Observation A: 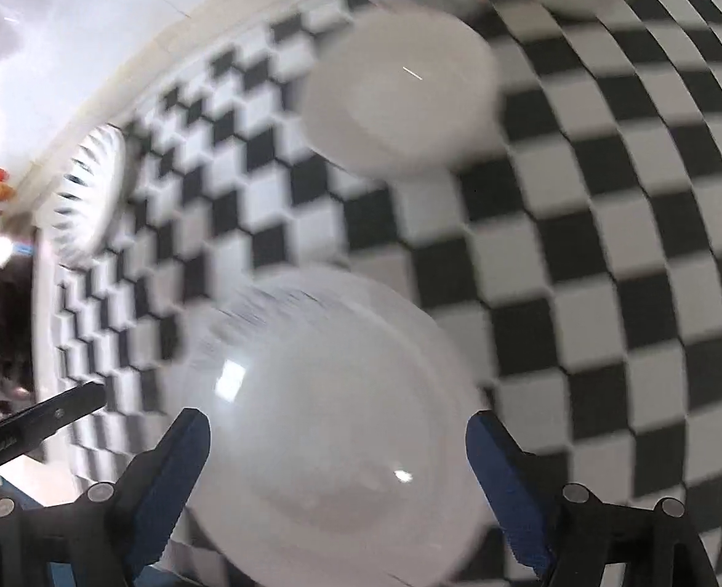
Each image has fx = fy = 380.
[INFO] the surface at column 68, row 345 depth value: 41 centimetres
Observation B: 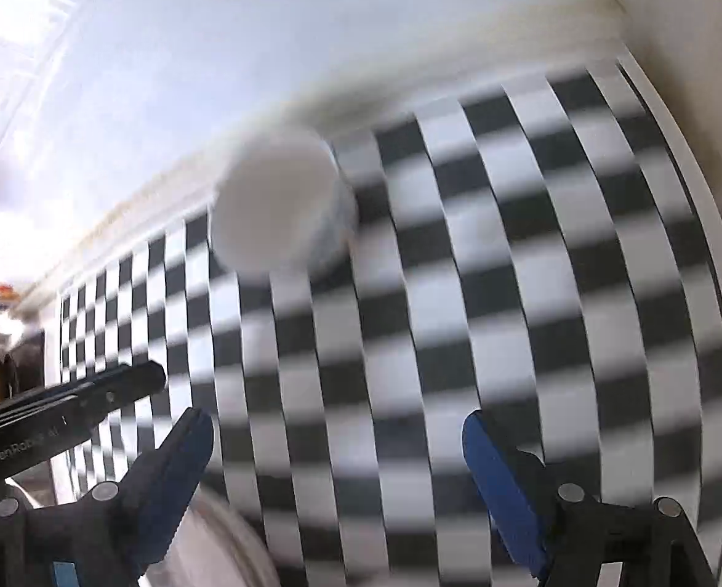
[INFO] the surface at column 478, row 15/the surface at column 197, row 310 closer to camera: The surface at column 478, row 15
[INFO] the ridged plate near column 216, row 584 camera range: 27 centimetres
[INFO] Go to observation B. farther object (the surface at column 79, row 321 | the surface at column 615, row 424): The surface at column 79, row 321
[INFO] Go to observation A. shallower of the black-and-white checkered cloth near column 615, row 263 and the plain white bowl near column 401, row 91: The black-and-white checkered cloth
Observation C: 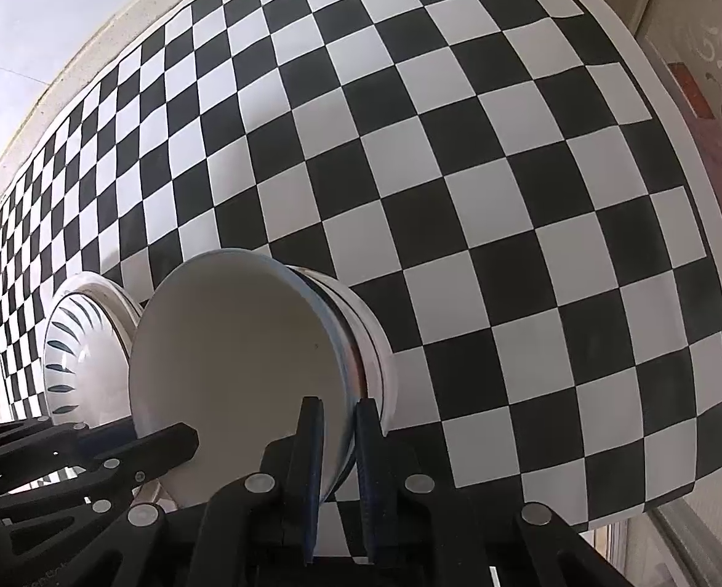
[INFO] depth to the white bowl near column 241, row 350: 15 centimetres
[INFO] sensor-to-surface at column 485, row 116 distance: 19 centimetres
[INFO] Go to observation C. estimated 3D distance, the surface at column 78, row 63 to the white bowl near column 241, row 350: 46 centimetres
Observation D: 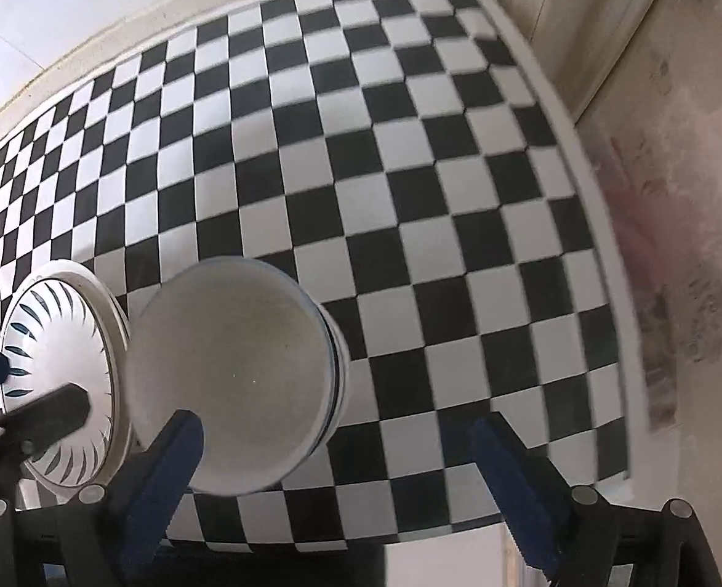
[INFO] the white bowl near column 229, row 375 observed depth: 16 centimetres
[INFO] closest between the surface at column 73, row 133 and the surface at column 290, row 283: The surface at column 290, row 283
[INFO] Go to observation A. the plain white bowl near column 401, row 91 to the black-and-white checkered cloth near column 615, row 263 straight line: 19 centimetres
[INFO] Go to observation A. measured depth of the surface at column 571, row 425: 19 centimetres
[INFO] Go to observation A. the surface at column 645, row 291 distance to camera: 18 centimetres
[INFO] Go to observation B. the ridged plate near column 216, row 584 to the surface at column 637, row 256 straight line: 44 centimetres
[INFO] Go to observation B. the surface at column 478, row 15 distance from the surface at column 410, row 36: 5 centimetres
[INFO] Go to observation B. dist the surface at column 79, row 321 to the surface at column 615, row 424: 66 centimetres
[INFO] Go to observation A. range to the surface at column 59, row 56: 26 centimetres
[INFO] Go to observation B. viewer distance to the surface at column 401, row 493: 23 centimetres
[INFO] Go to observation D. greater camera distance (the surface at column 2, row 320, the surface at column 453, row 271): The surface at column 2, row 320
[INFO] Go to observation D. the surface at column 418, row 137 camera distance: 27 centimetres
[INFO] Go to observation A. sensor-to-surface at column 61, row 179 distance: 46 centimetres
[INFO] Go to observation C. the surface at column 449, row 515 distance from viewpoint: 6 centimetres
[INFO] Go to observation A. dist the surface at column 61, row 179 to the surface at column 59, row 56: 28 centimetres
